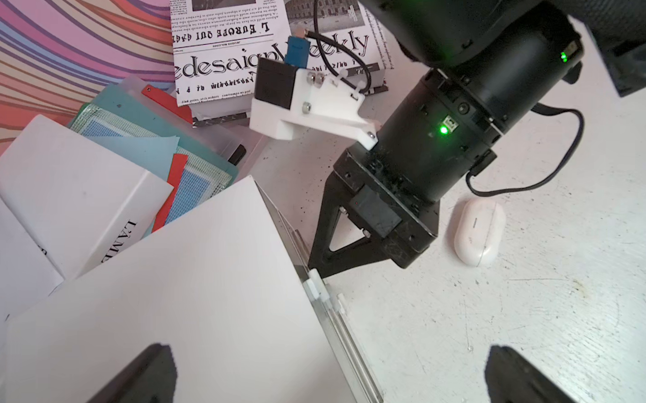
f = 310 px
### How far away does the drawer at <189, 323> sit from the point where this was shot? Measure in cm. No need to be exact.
18 centimetres

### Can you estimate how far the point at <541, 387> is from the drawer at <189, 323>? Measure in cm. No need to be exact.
16 centimetres

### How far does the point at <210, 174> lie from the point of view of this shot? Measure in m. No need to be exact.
0.35 metres

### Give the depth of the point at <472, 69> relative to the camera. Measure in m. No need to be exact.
0.15 metres

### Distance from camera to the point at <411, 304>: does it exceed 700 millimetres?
no

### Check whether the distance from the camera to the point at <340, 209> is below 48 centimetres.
yes

